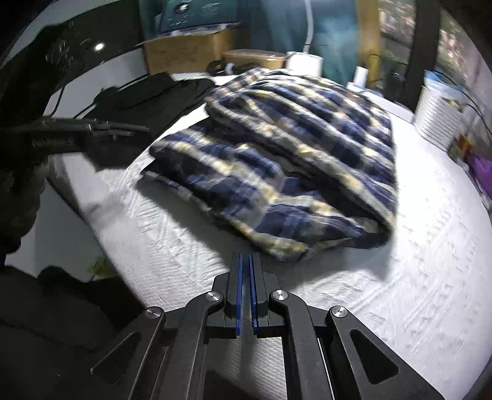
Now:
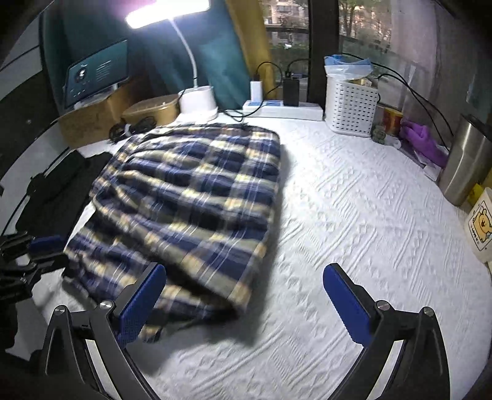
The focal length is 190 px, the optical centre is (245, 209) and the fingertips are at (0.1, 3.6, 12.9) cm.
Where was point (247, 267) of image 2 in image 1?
[391, 202]
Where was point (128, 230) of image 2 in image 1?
[272, 136]
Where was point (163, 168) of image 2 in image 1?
[304, 100]
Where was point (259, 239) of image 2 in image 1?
[392, 186]
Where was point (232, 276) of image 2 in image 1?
[383, 204]
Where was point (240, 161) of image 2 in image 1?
[366, 124]
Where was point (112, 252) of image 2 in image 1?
[246, 153]
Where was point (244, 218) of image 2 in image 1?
[379, 167]
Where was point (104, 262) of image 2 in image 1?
[228, 160]
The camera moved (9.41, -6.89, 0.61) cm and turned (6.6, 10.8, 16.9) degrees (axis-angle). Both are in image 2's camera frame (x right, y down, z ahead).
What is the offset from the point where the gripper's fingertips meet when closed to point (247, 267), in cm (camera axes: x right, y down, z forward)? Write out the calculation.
Match in image 1: (391, 202)
Lens distortion: too large to triangulate
Depth by eye ≈ 14.4 cm
Right of the camera ≈ 0.2 cm
Down from the camera ≈ 4.6 cm
From the fingertips = (right, down, depth) − fingertips = (0.2, 4.6, 14.4) − (0.1, 3.6, 12.9) = (0.1, 1.0, 1.5) cm
Between the fingers? maybe
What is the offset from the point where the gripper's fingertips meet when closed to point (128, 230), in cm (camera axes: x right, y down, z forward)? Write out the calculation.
Match in image 1: (272, 136)
Lens distortion: too large to triangulate
Depth by eye ≈ 16.6 cm
Right of the camera ≈ -11.8 cm
Down from the camera ≈ 2.1 cm
From the fingertips = (right, down, depth) − fingertips = (-11.8, 2.1, 16.6) − (0.1, 3.6, 12.9) = (-11.9, -1.5, 3.7) cm
Between the fingers? no
